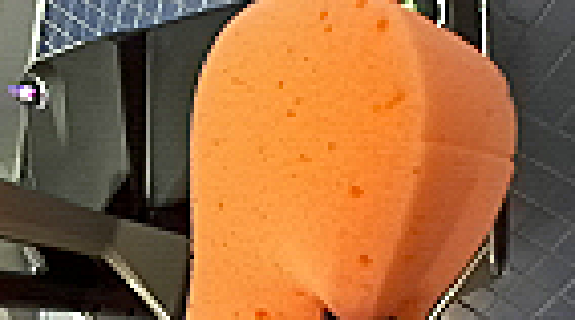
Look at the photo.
**please estimate depth for the surface at 131,62**
47.9 centimeters.

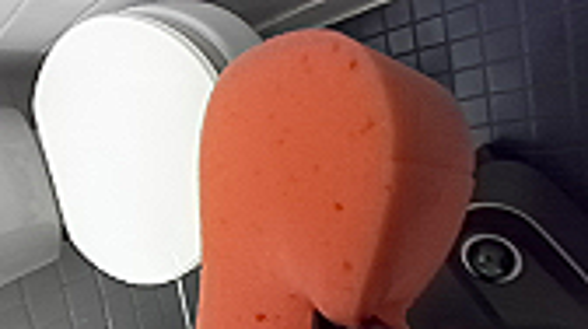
**please estimate depth for the surface at 134,117**
33.4 centimeters.

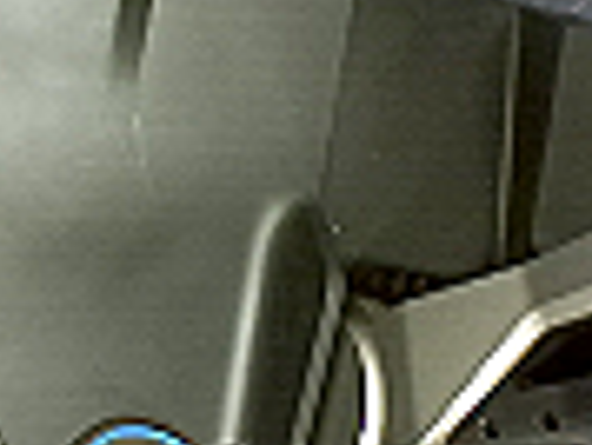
**please estimate depth for the surface at 149,9**
33.2 centimeters.

